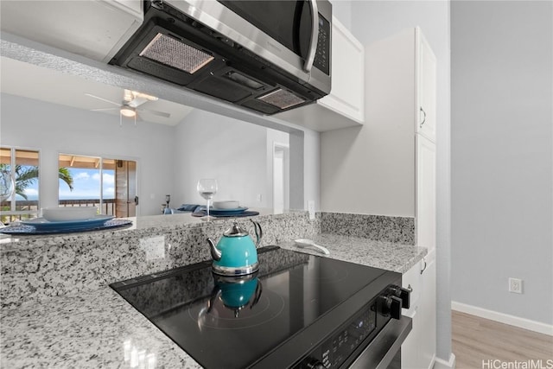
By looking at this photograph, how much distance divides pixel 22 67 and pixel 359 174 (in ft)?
19.7

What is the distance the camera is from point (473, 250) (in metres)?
2.45

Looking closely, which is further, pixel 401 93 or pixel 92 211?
pixel 401 93

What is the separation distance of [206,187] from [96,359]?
0.90 m

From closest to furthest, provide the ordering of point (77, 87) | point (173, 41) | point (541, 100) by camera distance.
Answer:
point (173, 41) < point (541, 100) < point (77, 87)

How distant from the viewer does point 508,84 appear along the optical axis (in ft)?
7.51

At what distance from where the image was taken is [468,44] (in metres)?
2.51

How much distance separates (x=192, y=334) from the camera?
54 centimetres

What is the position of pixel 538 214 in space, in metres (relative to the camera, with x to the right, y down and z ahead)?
(2.13, 0.25, 2.13)

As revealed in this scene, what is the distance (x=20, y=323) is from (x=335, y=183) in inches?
59.5

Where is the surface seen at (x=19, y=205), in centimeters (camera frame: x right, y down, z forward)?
(-529, 43, 540)

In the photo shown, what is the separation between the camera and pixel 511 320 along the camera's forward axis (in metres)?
2.24

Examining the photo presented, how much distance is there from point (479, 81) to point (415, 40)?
1577 mm

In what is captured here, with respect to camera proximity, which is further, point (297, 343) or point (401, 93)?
point (401, 93)

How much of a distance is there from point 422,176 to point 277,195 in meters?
3.46

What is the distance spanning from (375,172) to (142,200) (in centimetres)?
702

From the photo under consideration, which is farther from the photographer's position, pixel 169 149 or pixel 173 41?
pixel 169 149

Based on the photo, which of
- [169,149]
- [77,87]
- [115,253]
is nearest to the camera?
[115,253]

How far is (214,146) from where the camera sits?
19.2 feet

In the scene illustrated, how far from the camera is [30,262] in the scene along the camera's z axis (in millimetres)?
675

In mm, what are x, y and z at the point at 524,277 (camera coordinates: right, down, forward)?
(2072, 778, 2189)

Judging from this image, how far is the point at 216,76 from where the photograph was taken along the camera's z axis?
2.97ft

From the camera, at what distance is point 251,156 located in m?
4.76
